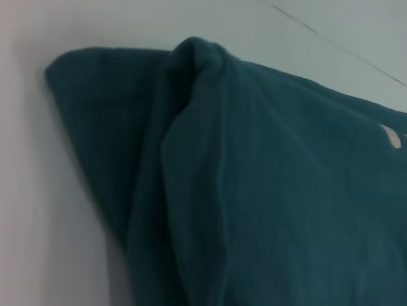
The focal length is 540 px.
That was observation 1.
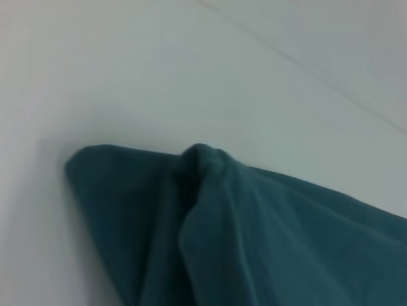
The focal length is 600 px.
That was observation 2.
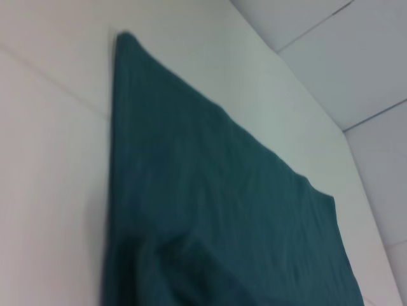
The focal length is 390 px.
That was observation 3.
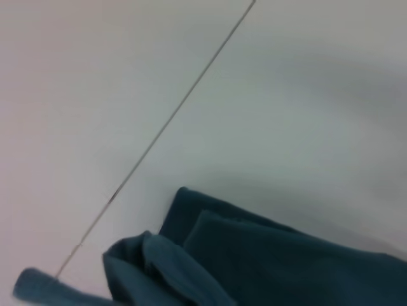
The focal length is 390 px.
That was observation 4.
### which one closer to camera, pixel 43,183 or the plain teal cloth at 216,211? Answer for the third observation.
Pixel 43,183.

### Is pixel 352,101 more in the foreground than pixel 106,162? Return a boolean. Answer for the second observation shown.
False

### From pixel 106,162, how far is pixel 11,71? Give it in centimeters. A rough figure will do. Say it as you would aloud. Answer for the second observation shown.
Five centimetres.

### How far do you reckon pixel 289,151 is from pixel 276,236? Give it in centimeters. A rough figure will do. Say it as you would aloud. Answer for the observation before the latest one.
Twenty-four centimetres.

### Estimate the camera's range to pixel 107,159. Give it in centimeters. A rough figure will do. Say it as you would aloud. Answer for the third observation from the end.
Twenty-five centimetres.

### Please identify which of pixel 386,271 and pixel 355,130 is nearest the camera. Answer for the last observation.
Pixel 386,271.

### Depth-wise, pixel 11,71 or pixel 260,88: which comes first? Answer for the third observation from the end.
Pixel 11,71.

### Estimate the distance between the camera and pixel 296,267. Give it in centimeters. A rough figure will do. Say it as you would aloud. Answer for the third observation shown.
Fifty centimetres.

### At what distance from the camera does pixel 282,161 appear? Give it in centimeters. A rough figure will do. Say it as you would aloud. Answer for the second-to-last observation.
Sixty-three centimetres.

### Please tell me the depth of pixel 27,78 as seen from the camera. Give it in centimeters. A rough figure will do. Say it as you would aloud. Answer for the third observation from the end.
Twenty-four centimetres.

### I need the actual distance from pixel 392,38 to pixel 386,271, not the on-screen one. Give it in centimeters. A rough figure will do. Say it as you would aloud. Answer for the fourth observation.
Twenty-six centimetres.

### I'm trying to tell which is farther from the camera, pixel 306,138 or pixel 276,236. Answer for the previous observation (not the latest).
Pixel 306,138.

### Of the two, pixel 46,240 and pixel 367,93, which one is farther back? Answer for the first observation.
Pixel 367,93.

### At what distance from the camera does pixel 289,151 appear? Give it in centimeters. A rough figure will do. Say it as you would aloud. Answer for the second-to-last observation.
Seventy centimetres.

